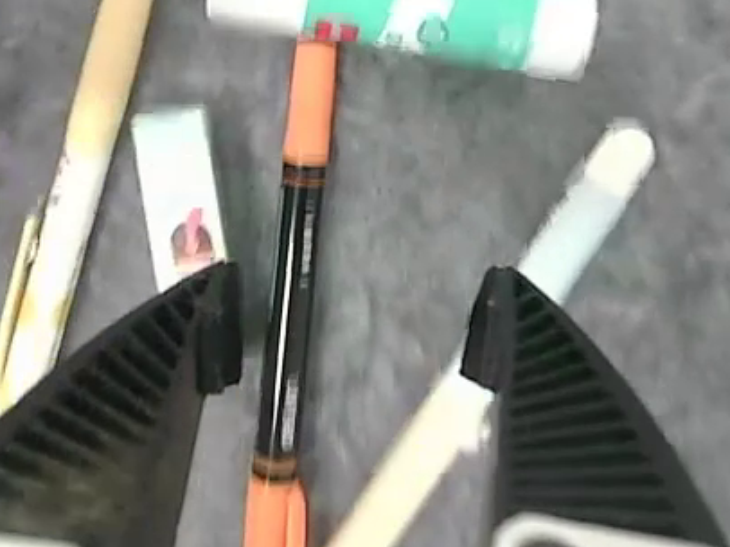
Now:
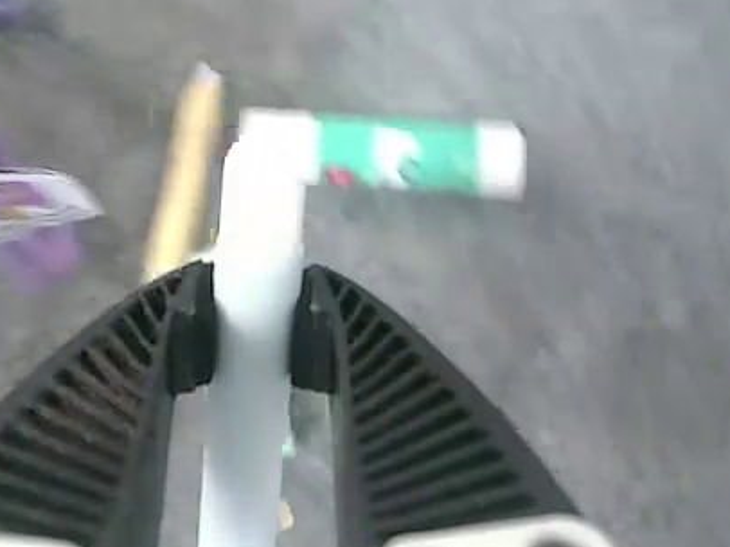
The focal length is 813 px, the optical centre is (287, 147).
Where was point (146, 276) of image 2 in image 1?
[73, 131]
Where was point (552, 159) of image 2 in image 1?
[623, 27]
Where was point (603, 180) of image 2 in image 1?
[681, 63]
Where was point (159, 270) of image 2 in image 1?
[90, 133]
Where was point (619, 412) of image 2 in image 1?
[637, 340]
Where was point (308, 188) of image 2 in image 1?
[295, 35]
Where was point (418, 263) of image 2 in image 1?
[426, 147]
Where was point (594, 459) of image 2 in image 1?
hidden
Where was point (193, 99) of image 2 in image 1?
out of view
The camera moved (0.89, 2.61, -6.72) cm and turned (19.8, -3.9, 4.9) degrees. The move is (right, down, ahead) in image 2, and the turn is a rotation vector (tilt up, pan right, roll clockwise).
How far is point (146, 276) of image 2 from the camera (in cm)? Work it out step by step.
In image 1: (73, 131)
Lens distortion: small
With the camera's turn undone = (73, 131) rotated by (-19.8, 3.9, -4.9) degrees = (133, 437)
Parallax in y = 437 - 276 = 161 px
Pixels from centre = 437 - 147 = 290 px
Depth = (focal length × move down - pixels from centre × move ahead) / parallax = (813 × 2.61 - 290 × (-6.72)) / 161 = (2121.93 - (-1948.8)) / 161 = 4070.73 / 161 = 25.3 cm
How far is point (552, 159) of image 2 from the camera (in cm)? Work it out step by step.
In image 1: (623, 27)
Lens distortion: small
With the camera's turn undone = (623, 27) rotated by (-19.8, 3.9, -4.9) degrees = (692, 279)
Parallax in x = 692 - 552 = 140 px
Pixels from centre = 692 - 287 = 405 px
Depth = (focal length × move right - pixels from centre × move ahead) / parallax = (813 × 0.89 - 405 × (-6.72)) / 140 = (723.57 - (-2721.6)) / 140 = 3445.17 / 140 = 24.6 cm
